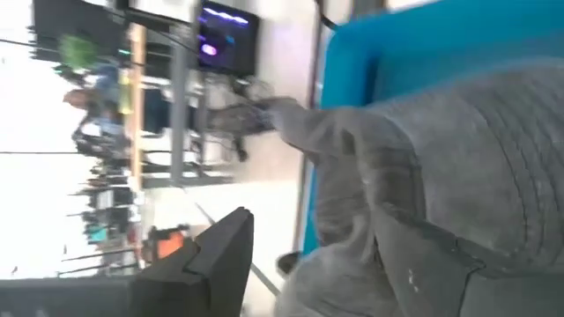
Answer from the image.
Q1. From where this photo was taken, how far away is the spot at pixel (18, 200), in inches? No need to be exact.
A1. It's 115 inches away.

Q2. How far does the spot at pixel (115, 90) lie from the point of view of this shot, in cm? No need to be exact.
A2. That's 237 centimetres.

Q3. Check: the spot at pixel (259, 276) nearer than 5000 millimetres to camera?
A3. Yes

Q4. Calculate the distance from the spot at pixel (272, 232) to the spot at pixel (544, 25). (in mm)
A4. I get 1981 millimetres.

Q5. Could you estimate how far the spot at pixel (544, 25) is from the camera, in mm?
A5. 162 millimetres, roughly.

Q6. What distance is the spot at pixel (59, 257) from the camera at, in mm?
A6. Maybe 3312 millimetres.

